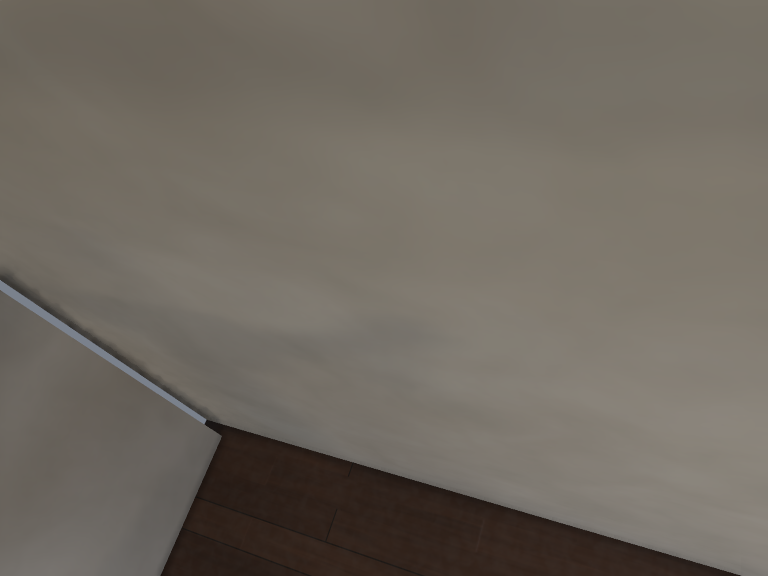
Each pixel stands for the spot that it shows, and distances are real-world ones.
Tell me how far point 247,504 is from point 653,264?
2288 millimetres

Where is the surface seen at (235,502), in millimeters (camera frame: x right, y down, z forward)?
(-615, 888, 2677)

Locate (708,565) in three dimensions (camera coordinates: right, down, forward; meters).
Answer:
(1.077, 0.921, 2.146)

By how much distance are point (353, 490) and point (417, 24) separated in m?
2.274

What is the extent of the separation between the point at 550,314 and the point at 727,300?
0.244m

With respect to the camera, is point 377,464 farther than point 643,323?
Yes

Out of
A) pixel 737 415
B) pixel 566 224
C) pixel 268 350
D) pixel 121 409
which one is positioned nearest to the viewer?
pixel 566 224

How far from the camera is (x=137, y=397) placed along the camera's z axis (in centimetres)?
231.0

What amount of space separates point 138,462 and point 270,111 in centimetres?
199.3

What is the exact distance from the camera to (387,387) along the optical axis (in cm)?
154.7

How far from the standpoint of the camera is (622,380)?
1.071m

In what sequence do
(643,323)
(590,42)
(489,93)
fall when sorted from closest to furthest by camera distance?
(590,42)
(489,93)
(643,323)

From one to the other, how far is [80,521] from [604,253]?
2.053 metres

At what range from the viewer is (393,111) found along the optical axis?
0.669 meters

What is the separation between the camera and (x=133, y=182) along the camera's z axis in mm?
1015

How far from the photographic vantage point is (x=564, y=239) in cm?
77.0

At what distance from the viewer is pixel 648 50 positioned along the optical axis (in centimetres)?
50.8

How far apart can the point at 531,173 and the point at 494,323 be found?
39.8 cm

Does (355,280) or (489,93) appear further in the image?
(355,280)

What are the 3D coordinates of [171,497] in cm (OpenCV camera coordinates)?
(-85.0, 83.8, 258.5)

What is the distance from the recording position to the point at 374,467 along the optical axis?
8.461 ft

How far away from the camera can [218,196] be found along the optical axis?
0.963m

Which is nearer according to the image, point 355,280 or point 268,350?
point 355,280
